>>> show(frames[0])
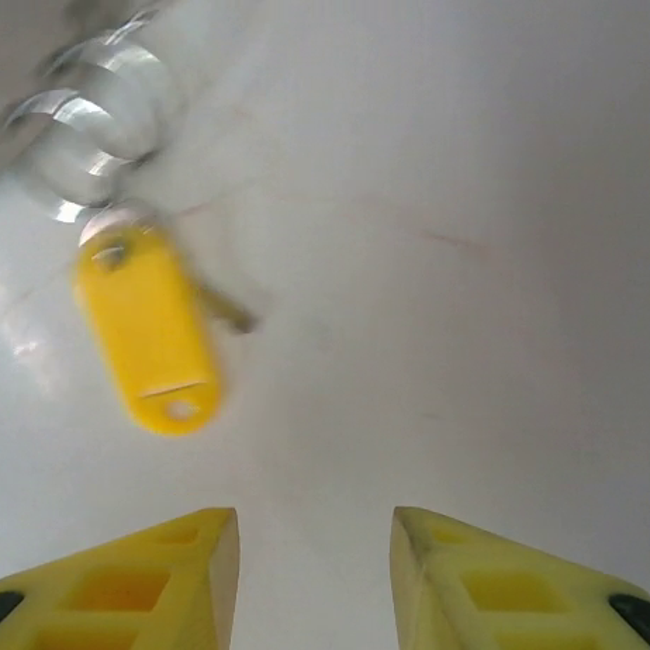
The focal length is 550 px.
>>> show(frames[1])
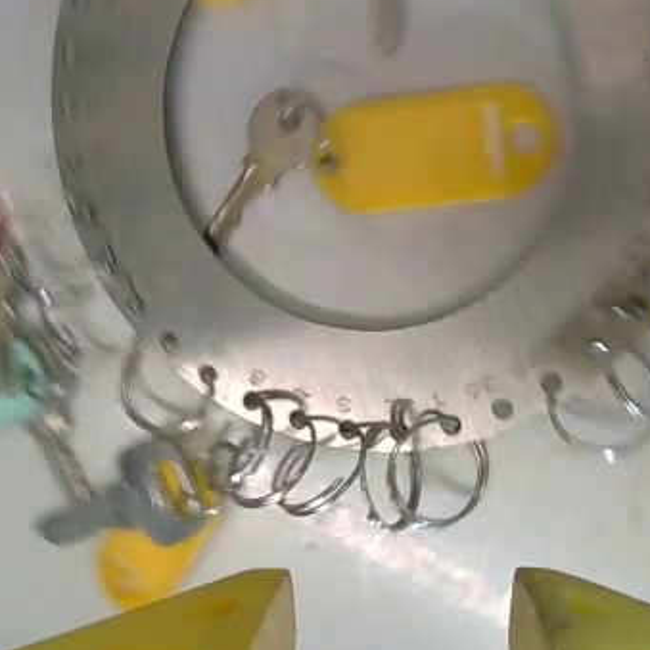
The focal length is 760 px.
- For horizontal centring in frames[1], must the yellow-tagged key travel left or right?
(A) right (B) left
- B
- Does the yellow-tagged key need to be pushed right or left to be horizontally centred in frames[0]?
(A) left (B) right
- B
